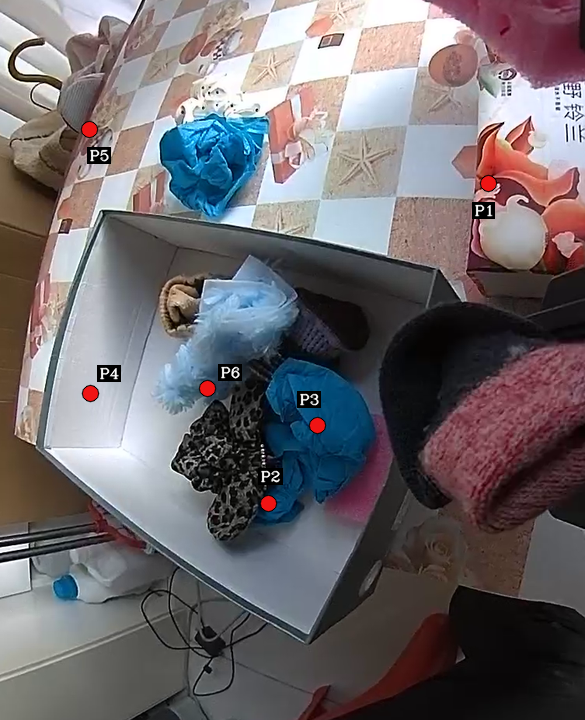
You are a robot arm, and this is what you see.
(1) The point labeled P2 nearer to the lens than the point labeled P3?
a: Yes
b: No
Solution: b: No
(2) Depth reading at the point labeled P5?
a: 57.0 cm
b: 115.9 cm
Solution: a: 57.0 cm
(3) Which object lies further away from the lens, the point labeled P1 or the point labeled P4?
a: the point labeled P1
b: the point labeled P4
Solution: b: the point labeled P4
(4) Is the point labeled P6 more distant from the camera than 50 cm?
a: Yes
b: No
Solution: b: No
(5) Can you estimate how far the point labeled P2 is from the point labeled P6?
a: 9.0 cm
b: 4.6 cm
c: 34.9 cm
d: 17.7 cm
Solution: a: 9.0 cm
